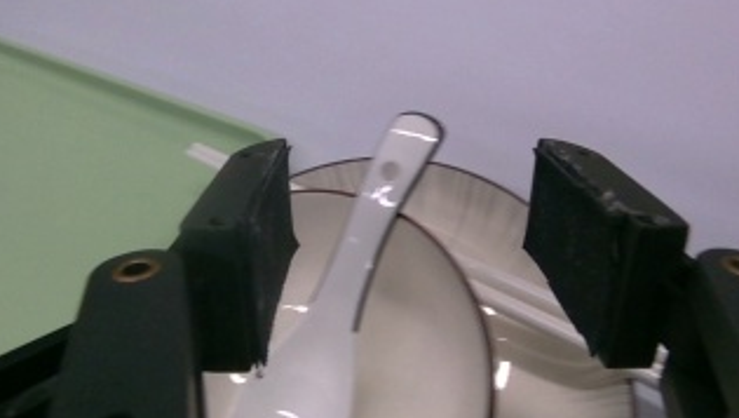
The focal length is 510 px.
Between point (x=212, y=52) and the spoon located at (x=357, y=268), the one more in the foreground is the spoon located at (x=357, y=268).
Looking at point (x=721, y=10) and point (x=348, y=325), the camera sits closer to point (x=348, y=325).
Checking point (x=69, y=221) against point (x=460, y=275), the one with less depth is point (x=460, y=275).
